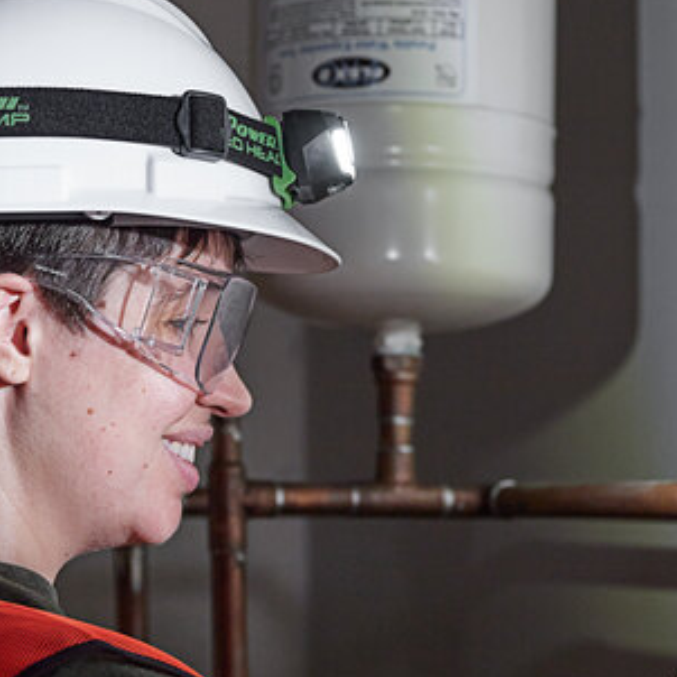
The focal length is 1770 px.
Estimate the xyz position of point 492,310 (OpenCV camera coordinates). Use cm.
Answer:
(16, -3, 186)

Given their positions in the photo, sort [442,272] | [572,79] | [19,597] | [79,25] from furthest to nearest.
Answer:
[572,79], [442,272], [79,25], [19,597]

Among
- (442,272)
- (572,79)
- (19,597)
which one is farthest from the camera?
(572,79)

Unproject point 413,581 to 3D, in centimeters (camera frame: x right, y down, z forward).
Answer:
(10, 33, 240)

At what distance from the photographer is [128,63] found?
103cm

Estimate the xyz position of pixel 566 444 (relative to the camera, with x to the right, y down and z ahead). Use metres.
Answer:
(0.27, 0.13, 2.12)

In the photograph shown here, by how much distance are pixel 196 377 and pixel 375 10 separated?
2.75 feet

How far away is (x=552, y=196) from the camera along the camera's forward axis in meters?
2.01

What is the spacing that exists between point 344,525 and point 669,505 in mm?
930

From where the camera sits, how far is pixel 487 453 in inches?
88.7

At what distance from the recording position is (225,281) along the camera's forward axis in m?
1.05

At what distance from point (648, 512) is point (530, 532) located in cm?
55

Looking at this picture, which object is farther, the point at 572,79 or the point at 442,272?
the point at 572,79

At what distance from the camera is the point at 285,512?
199 cm

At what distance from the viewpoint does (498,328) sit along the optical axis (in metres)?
2.26

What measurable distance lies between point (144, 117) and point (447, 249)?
788 mm

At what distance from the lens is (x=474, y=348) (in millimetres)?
2294

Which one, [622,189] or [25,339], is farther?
[622,189]

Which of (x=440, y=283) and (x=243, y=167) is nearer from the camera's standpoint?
(x=243, y=167)

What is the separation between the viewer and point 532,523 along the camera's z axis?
2170mm

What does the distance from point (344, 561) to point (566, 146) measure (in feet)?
2.32

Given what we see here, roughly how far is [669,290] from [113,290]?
1080mm

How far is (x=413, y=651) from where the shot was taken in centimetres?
242
